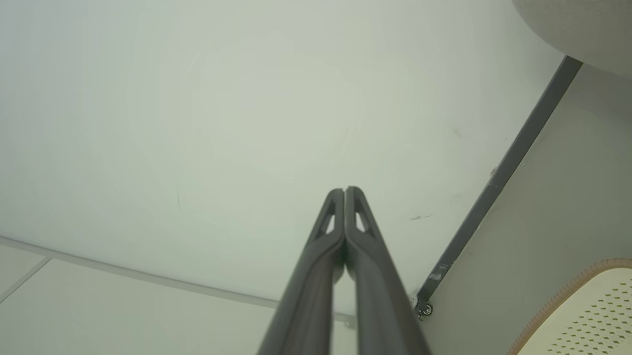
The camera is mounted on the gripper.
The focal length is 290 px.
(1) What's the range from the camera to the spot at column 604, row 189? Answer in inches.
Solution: It's 20 in away.
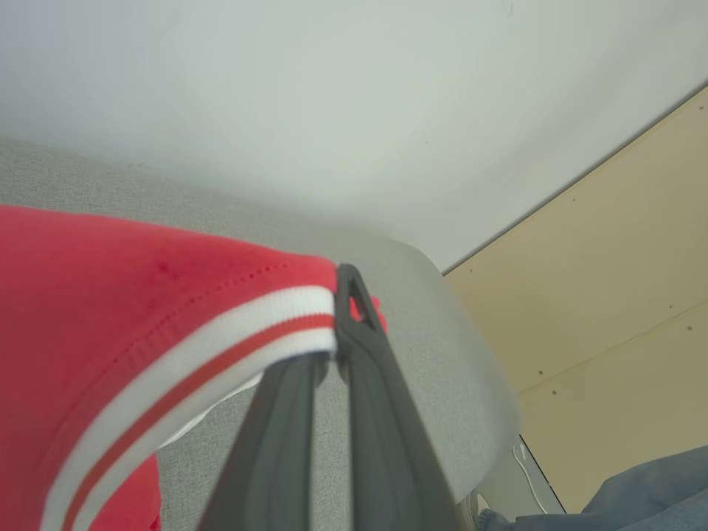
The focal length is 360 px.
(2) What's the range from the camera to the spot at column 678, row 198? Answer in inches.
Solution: It's 40 in away.
